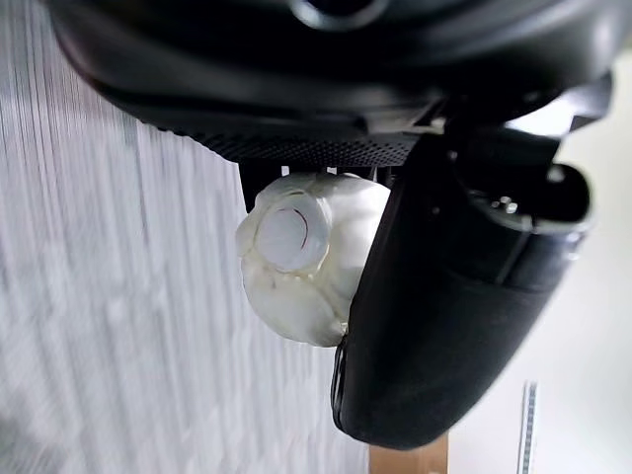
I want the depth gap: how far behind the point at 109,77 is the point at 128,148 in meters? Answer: 0.691 m.
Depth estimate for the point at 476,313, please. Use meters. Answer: 0.054 m.
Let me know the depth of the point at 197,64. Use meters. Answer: 0.046 m.
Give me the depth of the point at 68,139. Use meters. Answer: 0.627 m.
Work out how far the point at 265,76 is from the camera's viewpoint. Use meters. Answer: 0.047 m.
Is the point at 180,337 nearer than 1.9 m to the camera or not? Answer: Yes.
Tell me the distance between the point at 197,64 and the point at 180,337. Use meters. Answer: 0.973 m.
